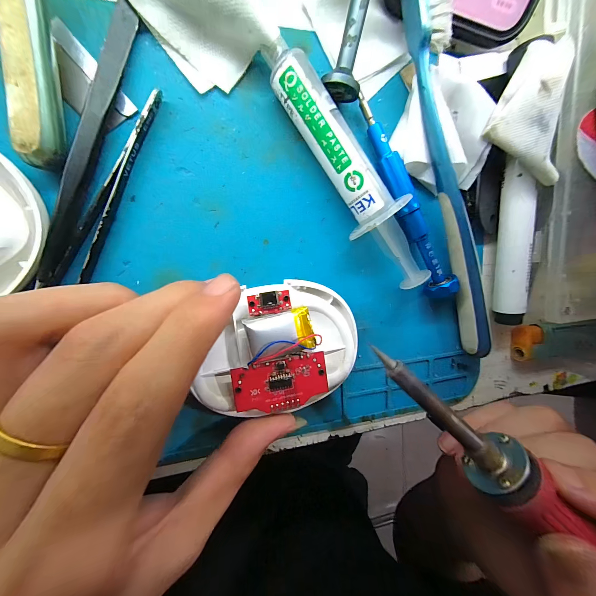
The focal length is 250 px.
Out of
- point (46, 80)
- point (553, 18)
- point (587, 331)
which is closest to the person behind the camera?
point (46, 80)

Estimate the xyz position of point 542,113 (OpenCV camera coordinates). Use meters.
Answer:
(0.110, -0.083, 0.114)

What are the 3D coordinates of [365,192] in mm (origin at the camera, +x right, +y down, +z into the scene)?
(29, -46, 111)

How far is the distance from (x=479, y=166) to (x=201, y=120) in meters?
0.14

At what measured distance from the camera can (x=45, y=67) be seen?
0.09 metres

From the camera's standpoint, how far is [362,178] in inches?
4.32

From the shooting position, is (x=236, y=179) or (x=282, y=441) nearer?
(x=236, y=179)

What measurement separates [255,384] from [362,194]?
0.10 m

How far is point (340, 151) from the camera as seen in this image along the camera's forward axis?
10.8cm

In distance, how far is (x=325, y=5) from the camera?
11.3cm

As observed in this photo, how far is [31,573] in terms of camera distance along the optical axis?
0.174ft

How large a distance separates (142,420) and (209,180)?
9.9cm

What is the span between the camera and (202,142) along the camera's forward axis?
0.370ft

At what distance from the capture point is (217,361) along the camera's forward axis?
0.12m

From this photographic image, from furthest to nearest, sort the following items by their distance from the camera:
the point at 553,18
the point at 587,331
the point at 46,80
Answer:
the point at 587,331
the point at 553,18
the point at 46,80

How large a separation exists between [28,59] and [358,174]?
12.0cm

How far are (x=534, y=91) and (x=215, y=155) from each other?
145 millimetres

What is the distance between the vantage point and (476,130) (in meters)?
0.12

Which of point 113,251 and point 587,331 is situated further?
point 587,331

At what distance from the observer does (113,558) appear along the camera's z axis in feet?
0.20

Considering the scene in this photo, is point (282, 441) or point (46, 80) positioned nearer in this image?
point (46, 80)

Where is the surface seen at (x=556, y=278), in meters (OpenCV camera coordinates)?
(0.135, -0.010, 0.133)
